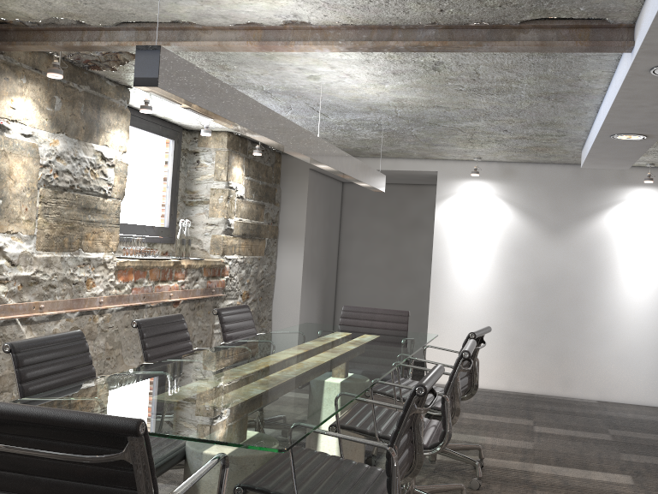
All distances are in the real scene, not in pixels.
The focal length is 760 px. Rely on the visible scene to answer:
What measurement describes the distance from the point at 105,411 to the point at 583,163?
462 cm

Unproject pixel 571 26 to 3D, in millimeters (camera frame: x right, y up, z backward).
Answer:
(936, 853, -2897)

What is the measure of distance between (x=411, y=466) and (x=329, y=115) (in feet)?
10.1

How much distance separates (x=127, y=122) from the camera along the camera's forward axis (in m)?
4.80

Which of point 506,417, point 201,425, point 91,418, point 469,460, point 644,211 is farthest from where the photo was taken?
point 644,211

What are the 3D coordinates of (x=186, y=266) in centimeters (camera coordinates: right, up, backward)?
(-105, -15, -568)

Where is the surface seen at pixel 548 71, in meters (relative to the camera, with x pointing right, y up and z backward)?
(1.06, 0.85, -3.64)

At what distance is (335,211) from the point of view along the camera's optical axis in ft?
28.6

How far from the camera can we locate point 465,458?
4077 mm

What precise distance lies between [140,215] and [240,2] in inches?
124

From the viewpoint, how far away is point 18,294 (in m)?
3.92

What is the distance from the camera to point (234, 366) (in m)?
3.17

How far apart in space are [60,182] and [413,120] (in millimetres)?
2371

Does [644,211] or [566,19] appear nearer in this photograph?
[566,19]

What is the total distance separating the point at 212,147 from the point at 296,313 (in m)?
2.04

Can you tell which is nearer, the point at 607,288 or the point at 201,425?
the point at 201,425

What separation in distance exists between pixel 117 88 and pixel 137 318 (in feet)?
4.88

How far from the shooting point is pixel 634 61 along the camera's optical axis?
2847mm

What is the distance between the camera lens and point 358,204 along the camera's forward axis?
8877mm

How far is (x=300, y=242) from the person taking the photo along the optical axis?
7.62 m

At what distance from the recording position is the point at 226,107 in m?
2.49

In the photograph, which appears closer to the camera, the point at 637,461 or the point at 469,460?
the point at 469,460

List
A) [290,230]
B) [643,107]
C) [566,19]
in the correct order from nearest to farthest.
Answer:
[566,19] → [643,107] → [290,230]
